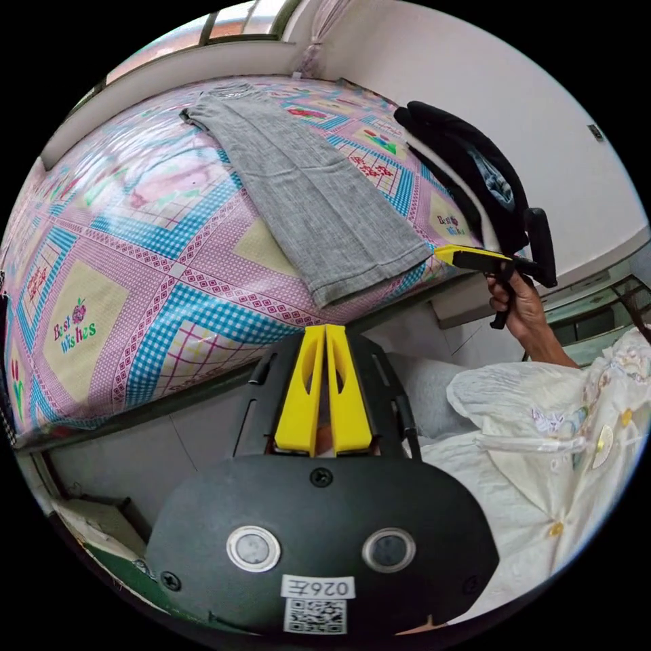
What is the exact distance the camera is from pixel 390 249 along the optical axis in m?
0.27

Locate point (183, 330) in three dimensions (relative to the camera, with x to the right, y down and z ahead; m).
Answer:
(-0.159, -0.002, 0.172)

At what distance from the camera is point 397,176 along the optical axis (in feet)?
1.15

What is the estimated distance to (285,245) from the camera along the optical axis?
22.5cm

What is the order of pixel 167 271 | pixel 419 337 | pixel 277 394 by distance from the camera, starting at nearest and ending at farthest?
pixel 277 394 → pixel 167 271 → pixel 419 337

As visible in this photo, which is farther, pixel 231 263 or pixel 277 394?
pixel 231 263

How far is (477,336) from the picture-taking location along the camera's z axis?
1.47 m

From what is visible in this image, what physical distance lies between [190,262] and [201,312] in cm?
6.9

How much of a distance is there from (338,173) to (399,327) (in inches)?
39.98

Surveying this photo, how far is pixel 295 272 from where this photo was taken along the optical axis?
0.23 meters

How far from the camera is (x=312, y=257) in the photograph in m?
0.23

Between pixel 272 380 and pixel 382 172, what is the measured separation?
48.3 cm

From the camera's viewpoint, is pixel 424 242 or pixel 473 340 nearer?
pixel 424 242

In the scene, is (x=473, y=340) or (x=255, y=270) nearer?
(x=255, y=270)

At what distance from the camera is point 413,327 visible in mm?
1203

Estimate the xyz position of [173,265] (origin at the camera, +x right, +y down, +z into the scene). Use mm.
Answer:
(-190, -82, 178)

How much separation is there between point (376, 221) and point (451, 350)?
139.8cm

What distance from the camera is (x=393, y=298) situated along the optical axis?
31.9 centimetres

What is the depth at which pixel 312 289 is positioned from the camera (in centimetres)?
22.4

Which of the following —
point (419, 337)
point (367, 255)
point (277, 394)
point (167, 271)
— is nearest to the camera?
point (277, 394)

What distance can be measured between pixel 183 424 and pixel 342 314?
925 millimetres

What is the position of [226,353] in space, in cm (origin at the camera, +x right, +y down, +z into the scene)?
(-11.6, 2.3, 19.5)

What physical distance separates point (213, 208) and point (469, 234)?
627mm
